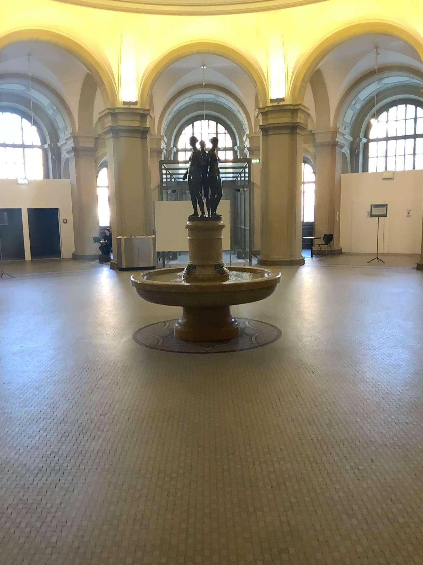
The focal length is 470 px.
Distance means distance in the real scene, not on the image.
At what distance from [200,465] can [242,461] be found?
0.27 metres

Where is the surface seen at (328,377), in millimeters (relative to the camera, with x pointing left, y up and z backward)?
(-1104, -947, -4391)

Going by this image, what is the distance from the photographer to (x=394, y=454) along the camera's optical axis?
9.90ft

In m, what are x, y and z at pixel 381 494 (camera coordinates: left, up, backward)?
(-0.94, -1.20, -2.59)

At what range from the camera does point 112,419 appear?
11.8 ft

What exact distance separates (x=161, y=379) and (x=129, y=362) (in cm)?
65

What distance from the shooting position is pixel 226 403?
387 cm

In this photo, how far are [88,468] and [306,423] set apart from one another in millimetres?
1577

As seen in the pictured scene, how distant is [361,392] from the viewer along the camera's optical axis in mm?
4012

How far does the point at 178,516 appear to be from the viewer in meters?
2.43

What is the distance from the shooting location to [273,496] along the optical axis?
258 cm

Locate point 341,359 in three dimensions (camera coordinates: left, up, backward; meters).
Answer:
(-1.35, -0.86, -4.84)

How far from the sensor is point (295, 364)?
4.80m

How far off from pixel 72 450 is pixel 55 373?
1.63 metres

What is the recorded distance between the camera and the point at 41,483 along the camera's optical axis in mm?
2760

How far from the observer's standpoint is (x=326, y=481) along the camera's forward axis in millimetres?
2725
